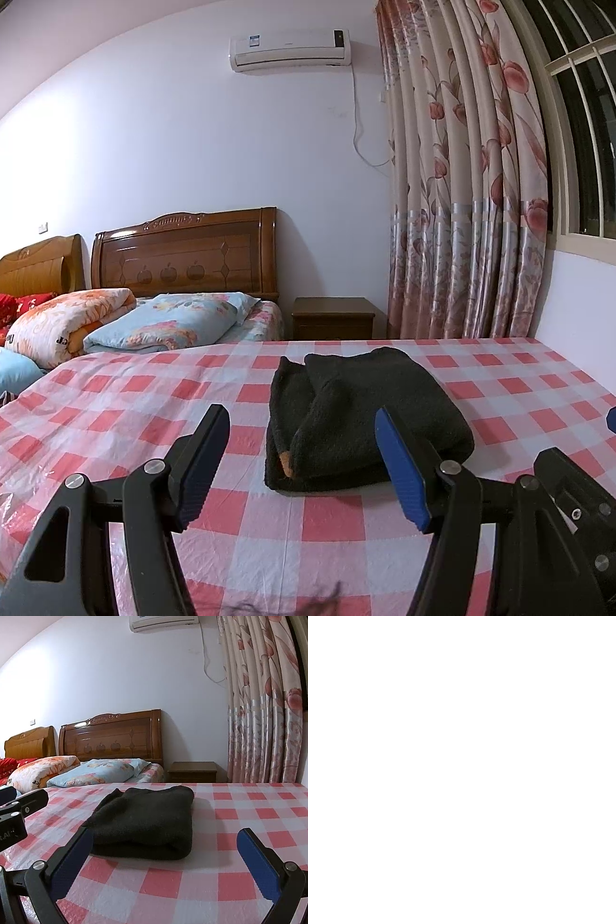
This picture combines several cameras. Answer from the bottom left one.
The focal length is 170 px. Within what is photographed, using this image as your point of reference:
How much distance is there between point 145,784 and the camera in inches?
25.35

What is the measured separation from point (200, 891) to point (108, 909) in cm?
12.8

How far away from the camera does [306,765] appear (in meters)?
0.460

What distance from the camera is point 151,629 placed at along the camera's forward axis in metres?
1.629

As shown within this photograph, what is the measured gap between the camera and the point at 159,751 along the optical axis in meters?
1.862

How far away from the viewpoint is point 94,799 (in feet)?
1.768

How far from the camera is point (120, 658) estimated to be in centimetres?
182.6

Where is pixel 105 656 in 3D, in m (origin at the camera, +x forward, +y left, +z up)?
(1.864, 0.661, 1.498)

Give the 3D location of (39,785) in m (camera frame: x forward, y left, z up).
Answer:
(1.118, 0.881, -0.107)

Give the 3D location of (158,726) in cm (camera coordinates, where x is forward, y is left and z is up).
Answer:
(182.1, -4.8, 46.5)

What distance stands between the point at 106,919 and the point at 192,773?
1487 mm

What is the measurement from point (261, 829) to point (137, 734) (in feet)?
5.659

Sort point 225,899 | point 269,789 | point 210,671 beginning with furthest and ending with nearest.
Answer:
point 210,671
point 269,789
point 225,899

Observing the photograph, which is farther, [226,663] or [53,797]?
[226,663]

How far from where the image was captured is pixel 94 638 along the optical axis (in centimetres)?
182.8

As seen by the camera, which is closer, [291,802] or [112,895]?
[112,895]

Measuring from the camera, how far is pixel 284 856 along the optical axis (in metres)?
0.207

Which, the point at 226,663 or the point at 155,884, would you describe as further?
the point at 226,663

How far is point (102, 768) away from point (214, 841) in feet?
3.652

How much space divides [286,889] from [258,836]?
29.3cm

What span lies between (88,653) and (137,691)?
3.435 feet

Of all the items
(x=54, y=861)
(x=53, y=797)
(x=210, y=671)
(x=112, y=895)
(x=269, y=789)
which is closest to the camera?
(x=54, y=861)

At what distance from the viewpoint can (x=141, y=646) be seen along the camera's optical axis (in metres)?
1.722
